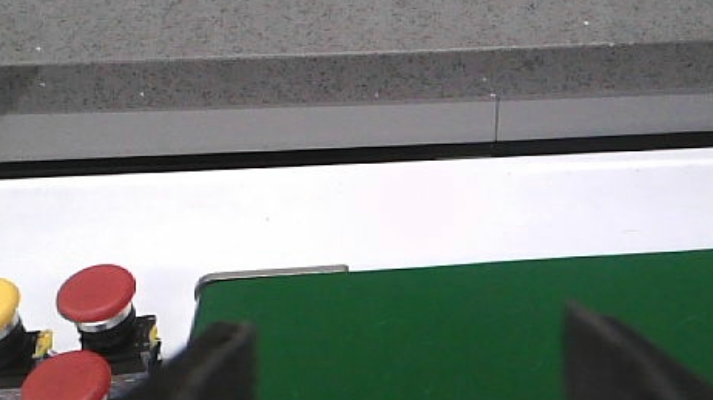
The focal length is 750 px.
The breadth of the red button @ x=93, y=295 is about 4 cm.
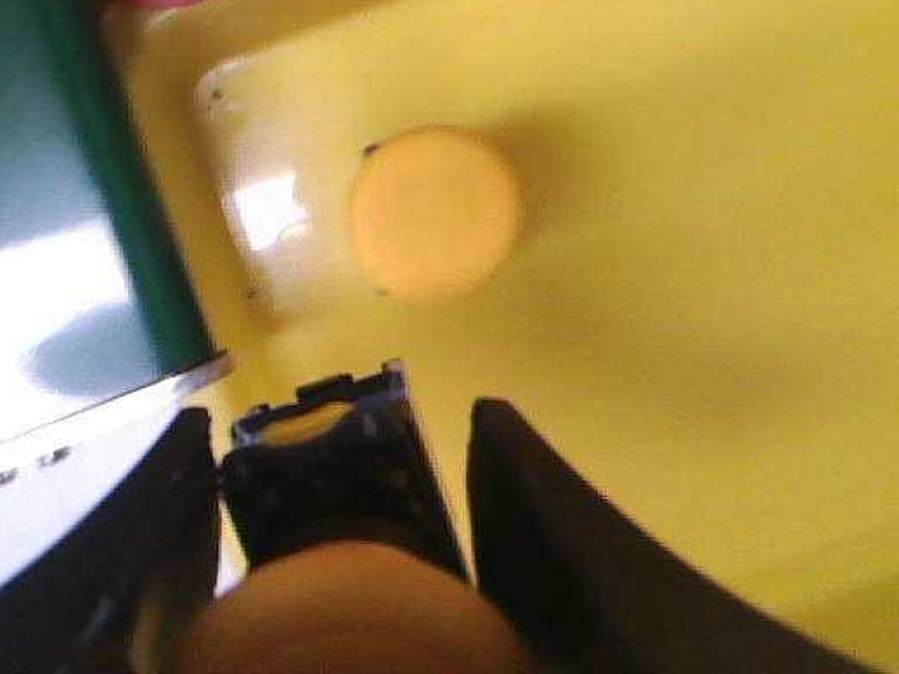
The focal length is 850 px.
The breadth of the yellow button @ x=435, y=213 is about 4 cm.
